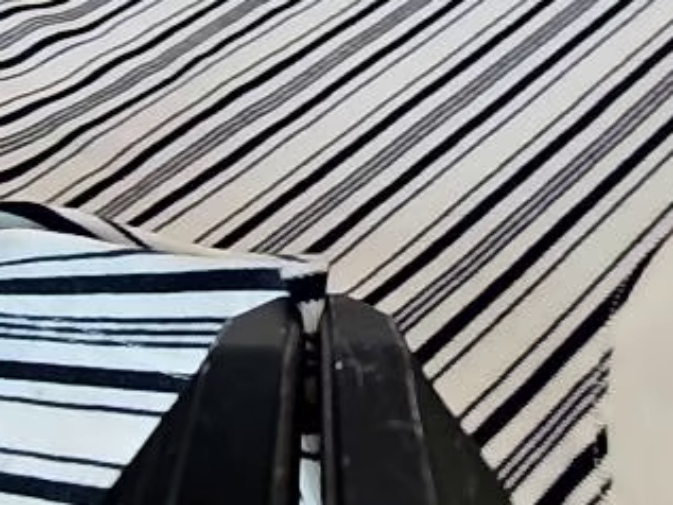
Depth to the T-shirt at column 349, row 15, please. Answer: 8.7 inches.
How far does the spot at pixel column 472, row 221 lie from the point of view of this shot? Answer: 6.9 inches.
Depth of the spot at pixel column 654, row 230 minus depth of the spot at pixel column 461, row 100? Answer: -1.1 inches.
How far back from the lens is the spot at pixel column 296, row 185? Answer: 7.2 inches.
